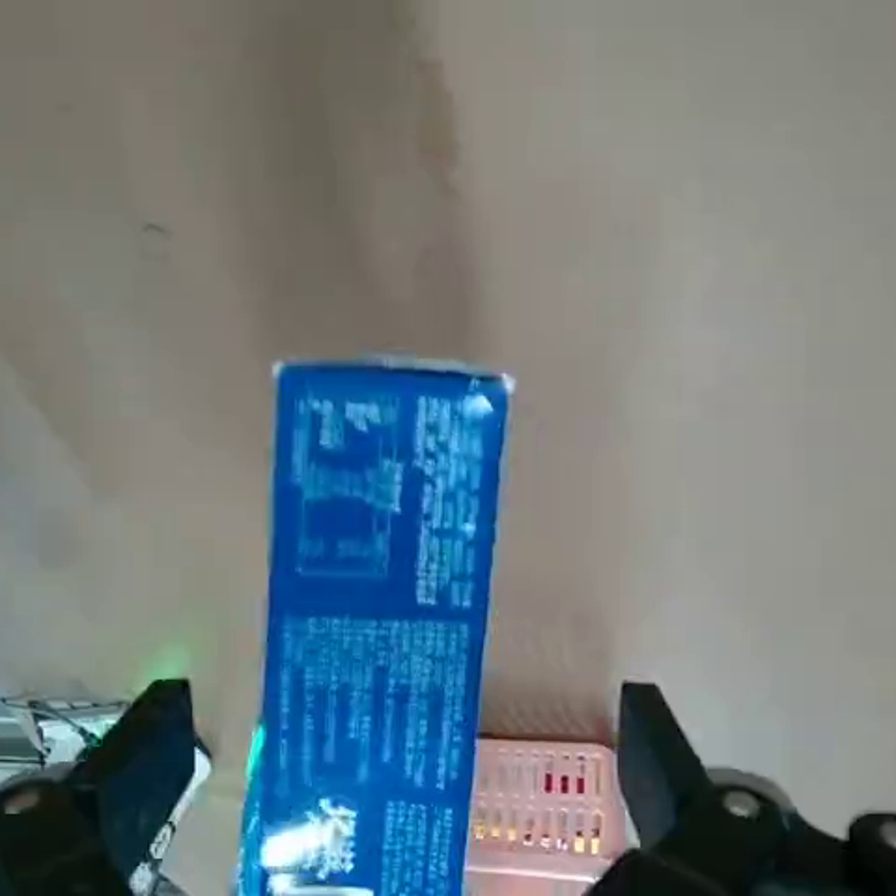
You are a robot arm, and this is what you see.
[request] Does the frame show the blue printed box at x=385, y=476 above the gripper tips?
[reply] yes
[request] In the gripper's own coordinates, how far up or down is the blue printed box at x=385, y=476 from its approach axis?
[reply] up by 4.0 cm
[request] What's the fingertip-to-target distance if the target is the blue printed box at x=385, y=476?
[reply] 6.2 cm
